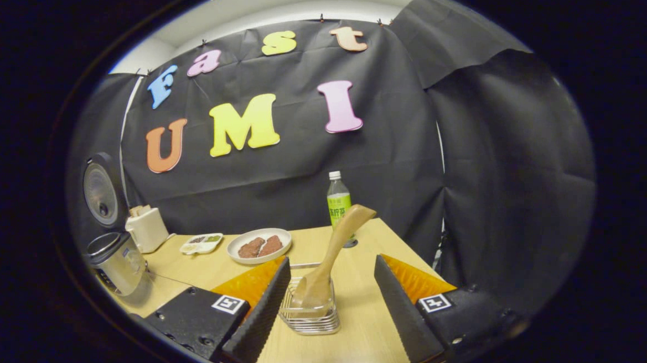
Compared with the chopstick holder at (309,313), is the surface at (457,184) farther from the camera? yep
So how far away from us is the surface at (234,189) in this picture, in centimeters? 72 cm
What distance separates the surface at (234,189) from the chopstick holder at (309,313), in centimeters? 70 cm
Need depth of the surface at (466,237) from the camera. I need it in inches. 22 in
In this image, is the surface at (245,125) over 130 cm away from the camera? nope
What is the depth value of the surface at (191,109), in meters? 0.65 m
